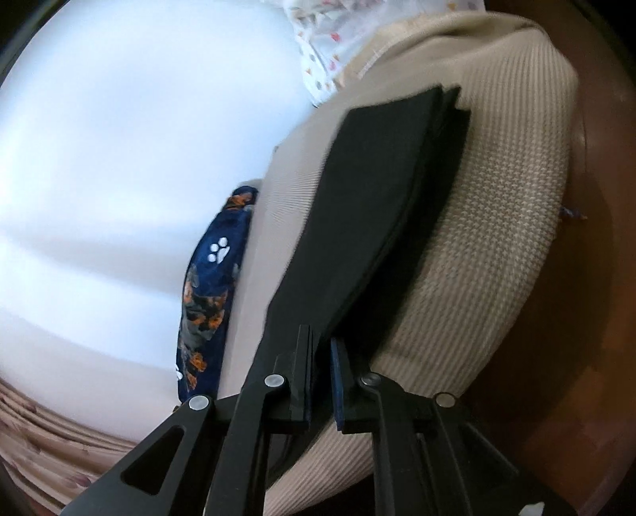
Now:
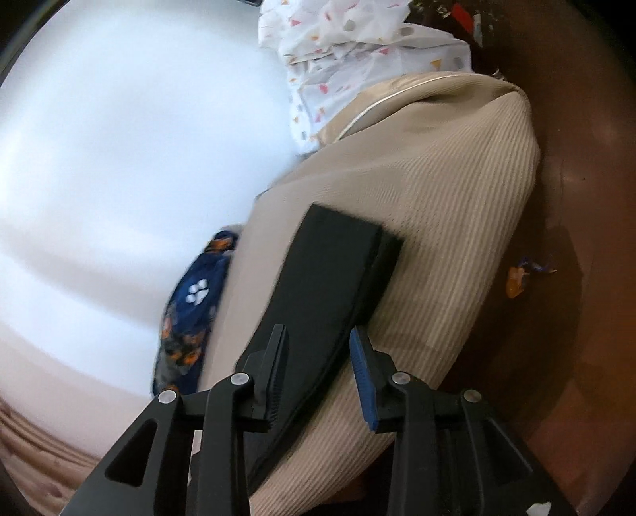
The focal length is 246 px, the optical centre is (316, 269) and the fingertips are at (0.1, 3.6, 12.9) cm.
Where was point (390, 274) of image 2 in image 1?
[459, 158]
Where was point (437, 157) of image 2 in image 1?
[481, 60]
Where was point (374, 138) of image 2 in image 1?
[400, 65]
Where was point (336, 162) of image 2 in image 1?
[364, 87]
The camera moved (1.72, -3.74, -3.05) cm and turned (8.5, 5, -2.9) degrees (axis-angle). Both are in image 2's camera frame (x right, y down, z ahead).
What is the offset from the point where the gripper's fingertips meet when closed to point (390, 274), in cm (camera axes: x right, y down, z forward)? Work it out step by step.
Same point in image 1: (459, 158)
Lens distortion: too large to triangulate
Depth ~ 14.5 cm
Right of the camera = (x - centre x) * depth / focal length = (390 - 316) * 14.5 / 246 = 4.4 cm
Down from the camera = (y - centre y) * depth / focal length = (274 - 269) * 14.5 / 246 = 0.3 cm
Offset = (right, down, depth) - fingertips = (4.4, 0.3, 14.5) - (0.1, 3.6, 12.9) = (4.3, -3.3, 1.6) cm
Between the fingers? no
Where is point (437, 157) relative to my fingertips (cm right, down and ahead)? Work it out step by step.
Same point in image 1: (481, 60)
Lens distortion: too large to triangulate
Depth ~ 14.3 cm
Right of the camera ~ 8.5 cm
Down from the camera ~ -7.9 cm
Offset = (right, down, depth) - fingertips = (8.5, -7.9, 14.3) - (0.1, 3.6, 12.9) = (8.4, -11.5, 1.4) cm
Between the fingers? no
